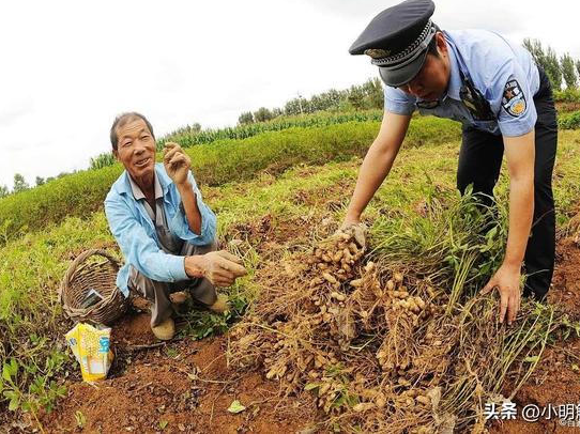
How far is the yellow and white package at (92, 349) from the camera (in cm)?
253.5
